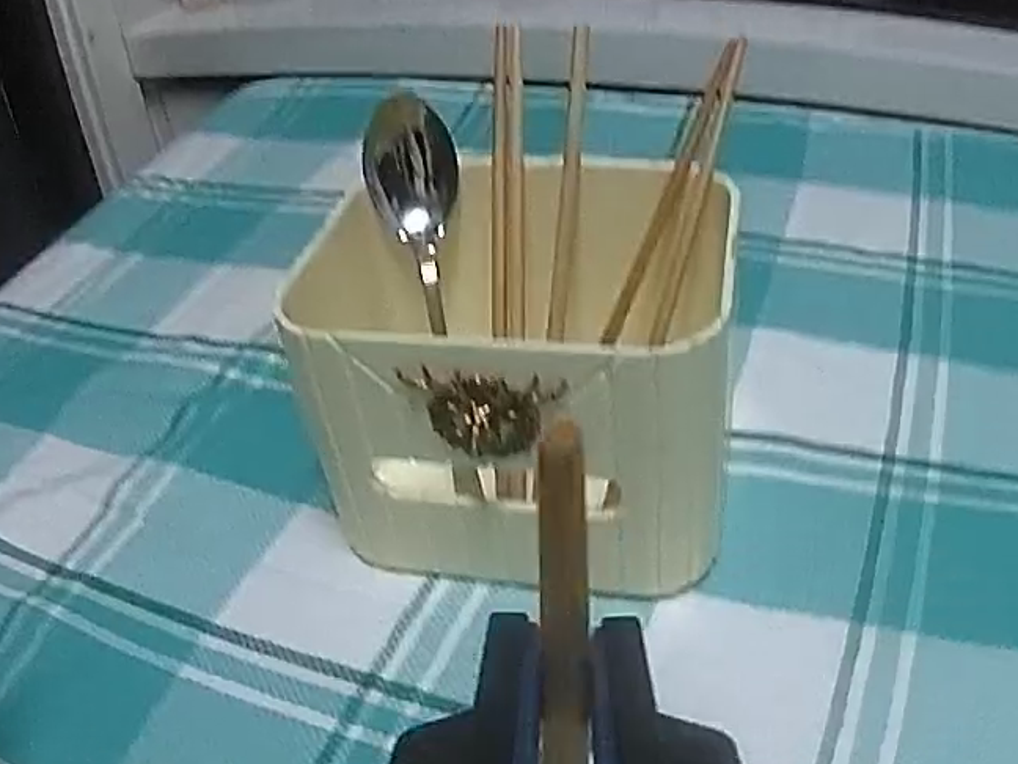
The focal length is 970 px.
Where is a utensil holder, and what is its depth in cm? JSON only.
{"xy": [395, 400], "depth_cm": 33.7}
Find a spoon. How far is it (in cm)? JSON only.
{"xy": [412, 165], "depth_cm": 39.8}
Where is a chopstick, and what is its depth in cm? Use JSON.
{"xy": [569, 244], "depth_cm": 41.9}
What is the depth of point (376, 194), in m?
0.405
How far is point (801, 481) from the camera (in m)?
0.426
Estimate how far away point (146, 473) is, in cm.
46.1
